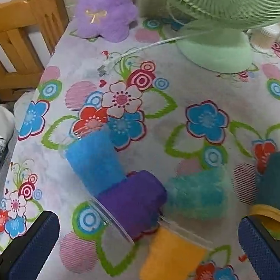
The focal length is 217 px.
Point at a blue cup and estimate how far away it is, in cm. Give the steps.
Location: (92, 160)
Edge pixels: (76, 174), (115, 151)
Apparent size = √((115 - 76)² + (174 - 151)²) = 45 px
Real size ≈ 5.9 cm
Depth = focal length · real size / apparent size = 217 · 5.9 / 45 = 28.5 cm
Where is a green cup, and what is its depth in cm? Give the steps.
Location: (196, 193)
Edge pixels: (167, 193), (227, 194)
Apparent size = √((227 - 167)² + (194 - 193)²) = 60 px
Real size ≈ 7.0 cm
Depth = focal length · real size / apparent size = 217 · 7.0 / 60 = 25.3 cm
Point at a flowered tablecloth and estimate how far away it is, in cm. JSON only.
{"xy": [215, 88], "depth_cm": 37.7}
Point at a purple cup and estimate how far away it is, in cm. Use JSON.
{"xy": [133, 208], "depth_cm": 23.5}
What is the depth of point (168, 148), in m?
0.329
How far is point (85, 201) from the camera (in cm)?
29.6
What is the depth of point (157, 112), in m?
0.354
